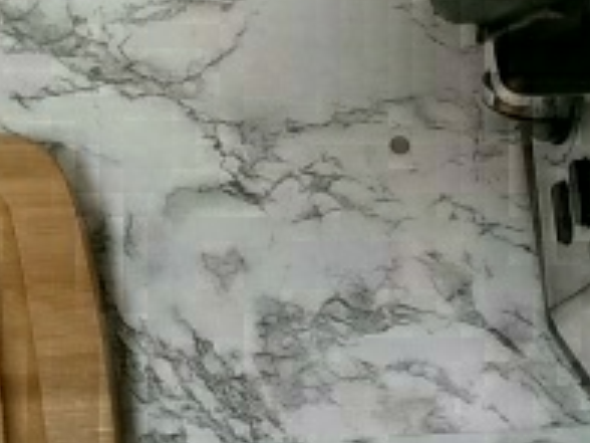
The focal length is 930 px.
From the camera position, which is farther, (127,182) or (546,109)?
(127,182)

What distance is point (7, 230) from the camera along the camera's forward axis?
0.823 ft

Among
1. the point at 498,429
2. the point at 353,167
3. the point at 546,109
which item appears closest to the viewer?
the point at 546,109

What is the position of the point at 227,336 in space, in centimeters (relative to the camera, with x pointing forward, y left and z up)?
(26.5, 1.9, -3.2)

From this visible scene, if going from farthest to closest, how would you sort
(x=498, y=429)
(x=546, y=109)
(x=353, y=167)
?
(x=353, y=167) > (x=498, y=429) > (x=546, y=109)

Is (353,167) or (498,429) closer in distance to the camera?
(498,429)

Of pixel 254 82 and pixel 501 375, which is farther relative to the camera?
pixel 254 82

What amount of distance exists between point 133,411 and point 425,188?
0.348ft

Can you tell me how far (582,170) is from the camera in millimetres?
214

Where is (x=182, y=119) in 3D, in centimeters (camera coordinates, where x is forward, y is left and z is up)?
(28.3, 3.4, 3.1)

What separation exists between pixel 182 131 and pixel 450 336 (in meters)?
0.100

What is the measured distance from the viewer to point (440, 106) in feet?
0.945

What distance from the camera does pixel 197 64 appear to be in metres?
0.288

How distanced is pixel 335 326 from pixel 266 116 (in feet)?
0.223

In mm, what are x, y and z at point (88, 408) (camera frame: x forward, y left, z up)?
(239, 51, -47)

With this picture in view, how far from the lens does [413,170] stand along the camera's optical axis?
0.925 feet

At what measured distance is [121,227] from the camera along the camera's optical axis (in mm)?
272

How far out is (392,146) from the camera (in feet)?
0.931

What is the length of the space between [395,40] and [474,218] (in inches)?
2.47

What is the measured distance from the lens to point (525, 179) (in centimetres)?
28.3

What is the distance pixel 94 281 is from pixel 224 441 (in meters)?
0.056

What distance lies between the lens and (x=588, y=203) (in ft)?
0.700

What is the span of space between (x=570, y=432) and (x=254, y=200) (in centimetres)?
11.3
